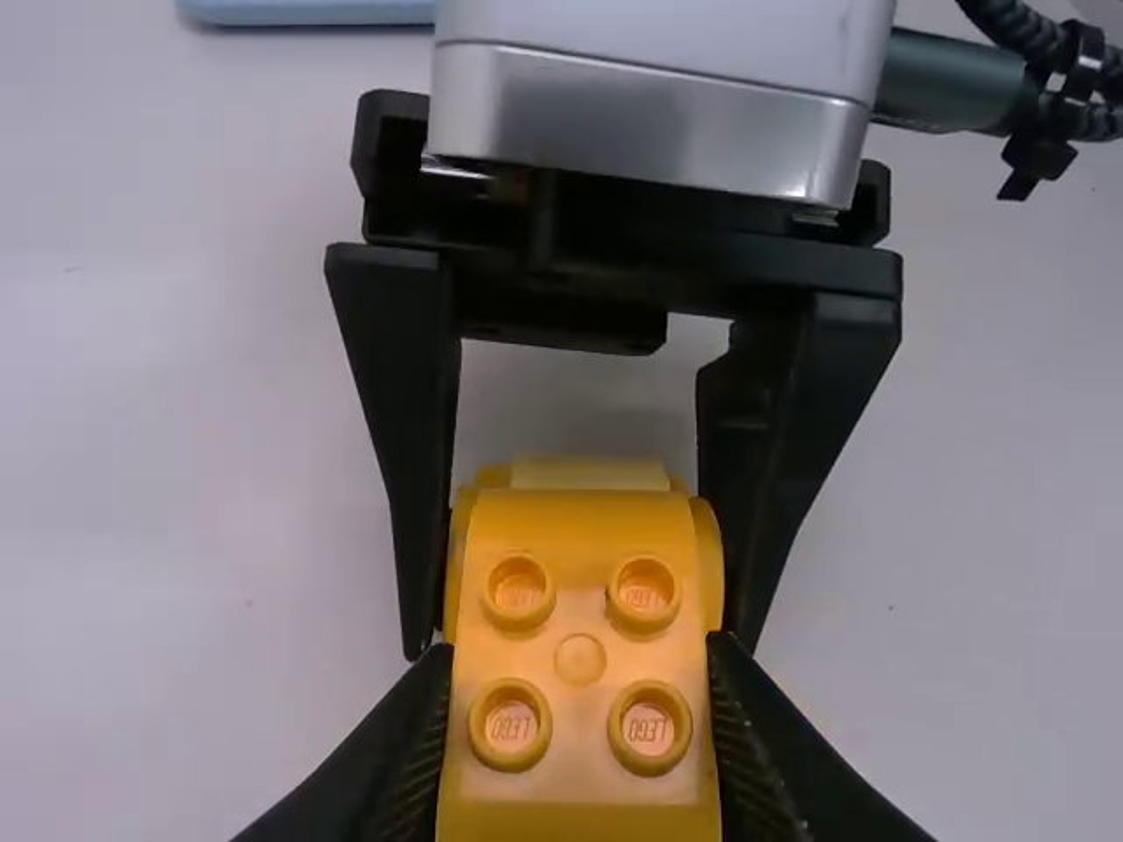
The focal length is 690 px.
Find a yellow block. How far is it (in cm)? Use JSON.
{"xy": [581, 772], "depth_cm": 7.8}
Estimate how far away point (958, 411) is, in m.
0.211
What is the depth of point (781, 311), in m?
0.132
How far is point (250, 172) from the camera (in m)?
0.284
